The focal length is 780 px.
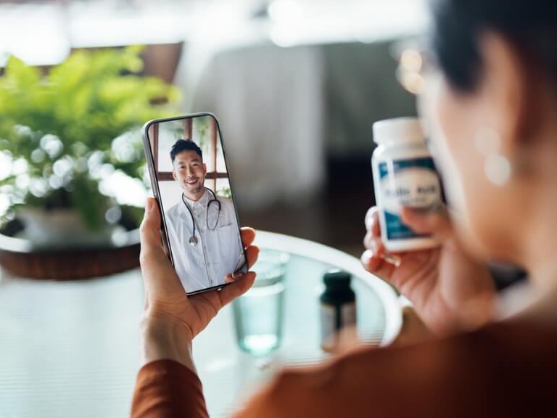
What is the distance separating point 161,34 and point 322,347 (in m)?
4.01

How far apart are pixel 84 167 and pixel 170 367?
0.74m

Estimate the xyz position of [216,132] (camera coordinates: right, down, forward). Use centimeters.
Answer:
(-7, -8, 84)

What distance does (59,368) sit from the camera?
1035mm

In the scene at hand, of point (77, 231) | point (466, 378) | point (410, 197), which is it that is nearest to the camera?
point (466, 378)

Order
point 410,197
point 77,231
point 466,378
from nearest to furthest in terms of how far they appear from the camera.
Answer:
point 466,378 → point 410,197 → point 77,231

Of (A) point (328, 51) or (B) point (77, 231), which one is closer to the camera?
(B) point (77, 231)

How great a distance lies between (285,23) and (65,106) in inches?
89.3

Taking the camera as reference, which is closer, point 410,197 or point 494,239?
point 494,239

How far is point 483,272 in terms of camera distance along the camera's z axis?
2.56 feet

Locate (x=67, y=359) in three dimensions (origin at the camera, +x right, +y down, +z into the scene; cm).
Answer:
(-29, 21, 106)

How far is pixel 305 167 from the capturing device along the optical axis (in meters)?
3.09

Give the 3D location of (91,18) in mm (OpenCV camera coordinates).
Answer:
(-1283, -1308, 5323)

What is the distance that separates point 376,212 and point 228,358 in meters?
0.35

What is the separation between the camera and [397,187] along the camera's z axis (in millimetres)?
785

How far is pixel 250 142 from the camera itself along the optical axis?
3087mm

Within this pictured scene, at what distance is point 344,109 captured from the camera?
3.16 metres

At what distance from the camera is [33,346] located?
110 cm

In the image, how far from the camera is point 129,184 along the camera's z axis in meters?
1.35

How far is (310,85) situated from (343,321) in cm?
212

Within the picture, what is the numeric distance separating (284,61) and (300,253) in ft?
5.87

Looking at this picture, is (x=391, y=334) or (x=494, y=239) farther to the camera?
(x=391, y=334)

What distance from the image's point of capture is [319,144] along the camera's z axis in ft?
10.2
